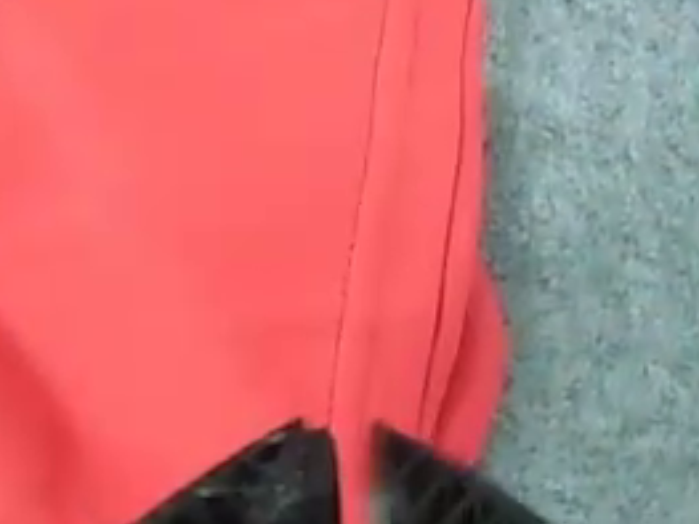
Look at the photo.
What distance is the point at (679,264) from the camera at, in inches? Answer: about 11.5 inches
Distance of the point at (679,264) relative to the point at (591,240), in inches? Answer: about 1.0 inches
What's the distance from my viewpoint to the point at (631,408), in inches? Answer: about 11.0 inches
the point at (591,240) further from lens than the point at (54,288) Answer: yes
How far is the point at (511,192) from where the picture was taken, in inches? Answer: about 11.1 inches
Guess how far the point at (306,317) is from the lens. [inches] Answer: about 8.6 inches
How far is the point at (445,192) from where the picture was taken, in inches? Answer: about 9.1 inches
